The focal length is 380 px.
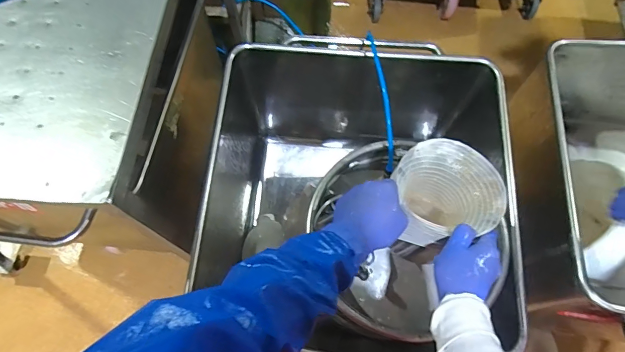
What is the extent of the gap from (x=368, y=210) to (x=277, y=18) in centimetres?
127.8

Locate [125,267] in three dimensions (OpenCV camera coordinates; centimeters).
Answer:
(-67.2, 33.0, 136.3)

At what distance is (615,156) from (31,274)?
1.97 metres

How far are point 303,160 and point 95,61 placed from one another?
842mm

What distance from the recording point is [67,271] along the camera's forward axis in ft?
4.49

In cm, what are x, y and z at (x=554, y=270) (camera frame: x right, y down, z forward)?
(52.6, 20.5, 82.2)

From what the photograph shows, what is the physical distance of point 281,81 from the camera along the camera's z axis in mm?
1071

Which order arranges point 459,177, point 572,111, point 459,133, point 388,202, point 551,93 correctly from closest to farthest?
point 388,202, point 459,177, point 551,93, point 459,133, point 572,111

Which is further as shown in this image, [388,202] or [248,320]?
[388,202]

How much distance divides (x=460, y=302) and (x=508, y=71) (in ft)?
4.94

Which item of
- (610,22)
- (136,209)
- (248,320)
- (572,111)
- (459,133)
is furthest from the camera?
(610,22)

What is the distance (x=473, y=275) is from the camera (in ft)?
1.54

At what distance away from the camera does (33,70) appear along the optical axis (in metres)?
0.65

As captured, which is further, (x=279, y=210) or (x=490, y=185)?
(x=279, y=210)

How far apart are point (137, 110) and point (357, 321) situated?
520mm

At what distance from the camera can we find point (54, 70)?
64.4 centimetres

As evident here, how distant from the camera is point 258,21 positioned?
5.126ft

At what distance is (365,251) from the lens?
1.529ft

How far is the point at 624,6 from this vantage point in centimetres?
147.7

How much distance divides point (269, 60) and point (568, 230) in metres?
0.79

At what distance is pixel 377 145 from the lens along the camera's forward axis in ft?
2.61

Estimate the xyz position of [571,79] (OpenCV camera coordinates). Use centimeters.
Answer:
(79.2, -29.4, 115.8)

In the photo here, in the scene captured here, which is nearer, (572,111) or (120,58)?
(120,58)
